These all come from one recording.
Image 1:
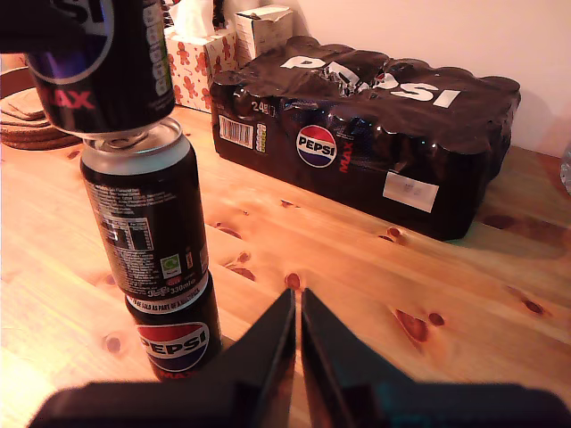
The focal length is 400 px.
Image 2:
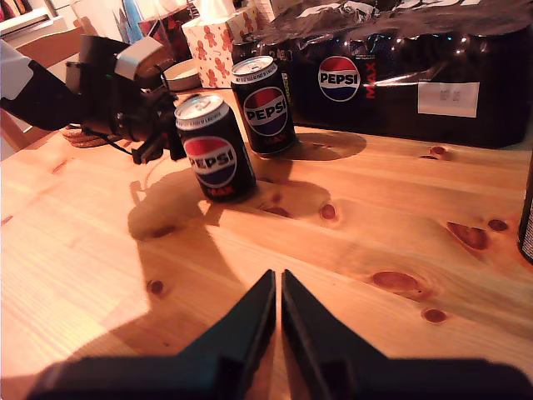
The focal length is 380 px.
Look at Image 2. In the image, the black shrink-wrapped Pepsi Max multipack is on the right.
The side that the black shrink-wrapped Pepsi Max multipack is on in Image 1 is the right.
